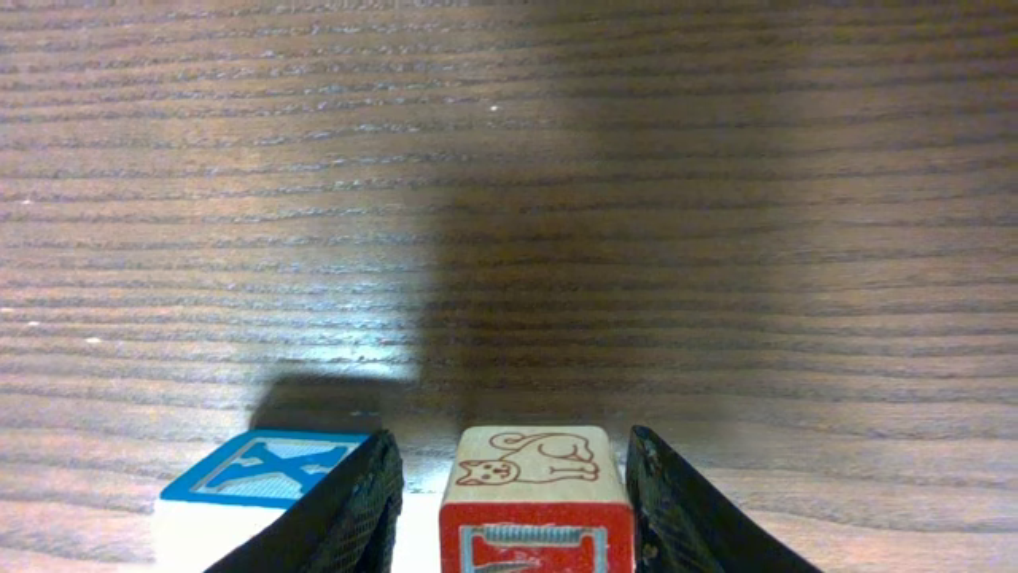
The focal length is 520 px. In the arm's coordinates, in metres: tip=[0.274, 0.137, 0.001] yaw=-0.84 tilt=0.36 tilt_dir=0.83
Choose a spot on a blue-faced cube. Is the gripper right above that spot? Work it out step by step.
Blue-faced cube: pixel (242, 486)
Going straight down, the gripper lands at: (503, 473)
Gap right in the image ≈ -0.045 m
Gap up in the image ≈ 0.001 m
Image right, in the arm's axes = (cos(yaw), sin(yaw)) = (cos(-0.84), sin(-0.84)) = (0.667, -0.745)
Image up, in the arm's axes = (-sin(yaw), cos(yaw)) = (0.745, 0.667)
Move = gap right × image right + gap up × image up = -0.045 × (0.667, -0.745) + 0.001 × (0.745, 0.667) = (-0.029, 0.034) m
New position = tip + move = (0.274, 0.137) + (-0.029, 0.034) = (0.245, 0.171) m
Length of the move = √((-0.029)² + 0.034²) = 0.045 m
Lined up (within 0.02 m)? 0.045 ≥ 0.02, so no
